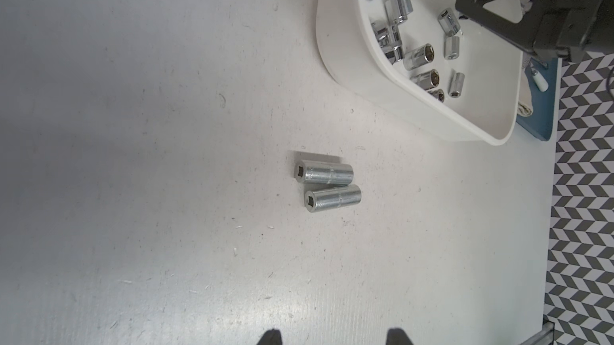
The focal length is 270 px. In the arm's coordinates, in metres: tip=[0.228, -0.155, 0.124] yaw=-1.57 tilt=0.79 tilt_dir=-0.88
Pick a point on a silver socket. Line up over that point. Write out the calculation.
Silver socket: pixel (328, 199)
Where the gripper would land: (218, 261)
Offset right in the picture: about 0.081 m
Offset up in the picture: about 0.038 m
Picture right, in the arm's axes = (cos(yaw), sin(yaw)) = (cos(-1.57), sin(-1.57)) = (0.001, -1.000)
Picture up, in the arm's axes = (-sin(yaw), cos(yaw)) = (1.000, 0.001)
Move = offset right * picture right + offset up * picture up = 0.081 * (0.001, -1.000) + 0.038 * (1.000, 0.001) = (0.038, -0.081) m
Target = tip + move = (0.228, -0.155) + (0.038, -0.081) = (0.266, -0.236) m
Length of the move = sqrt(0.038^2 + (-0.081)^2) = 0.089 m
Already lined up (within 0.02 m)? 0.089 >= 0.02, so no
